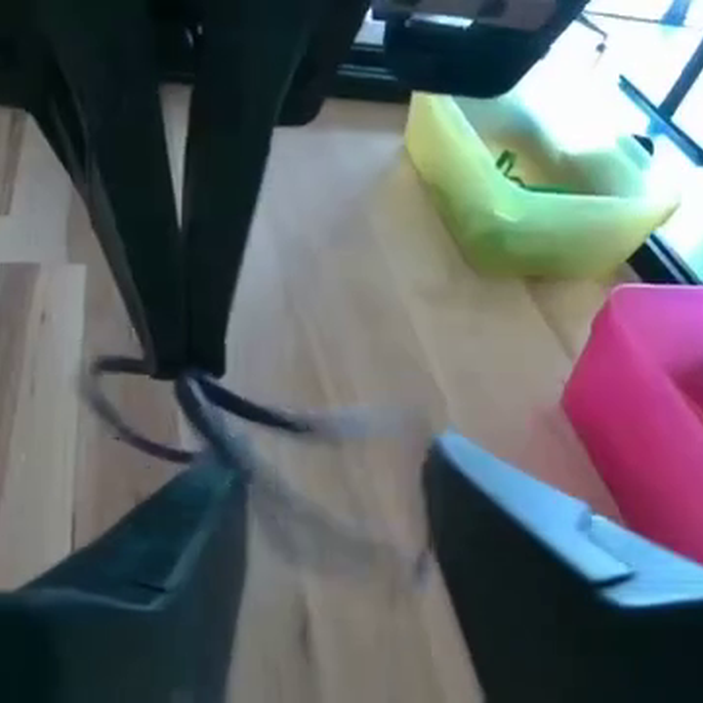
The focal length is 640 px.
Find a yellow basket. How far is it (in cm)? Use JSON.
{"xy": [555, 204], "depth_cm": 35.8}
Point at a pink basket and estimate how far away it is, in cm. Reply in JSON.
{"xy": [702, 342], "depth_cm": 34.2}
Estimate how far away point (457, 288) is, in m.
0.389
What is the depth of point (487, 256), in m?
0.395
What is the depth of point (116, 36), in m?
0.093
